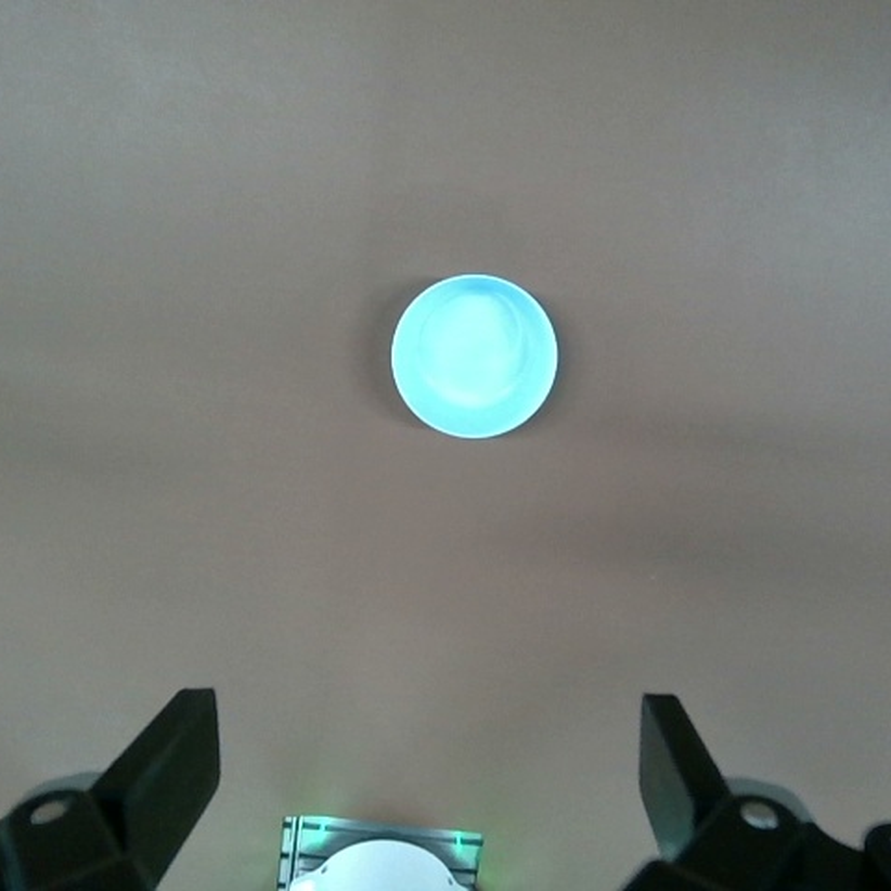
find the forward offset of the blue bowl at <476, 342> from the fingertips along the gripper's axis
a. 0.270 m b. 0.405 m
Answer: b.
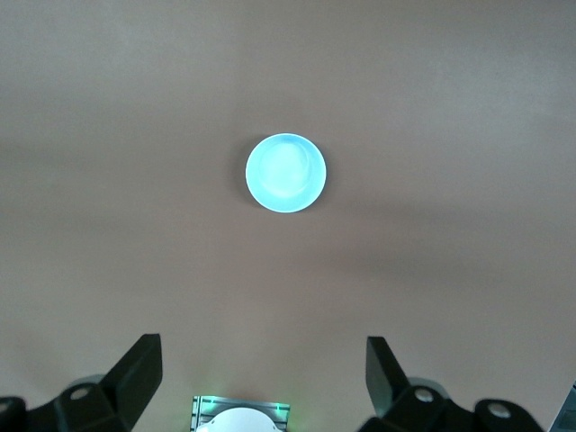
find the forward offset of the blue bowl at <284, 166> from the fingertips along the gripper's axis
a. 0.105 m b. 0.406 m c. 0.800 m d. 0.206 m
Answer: b.
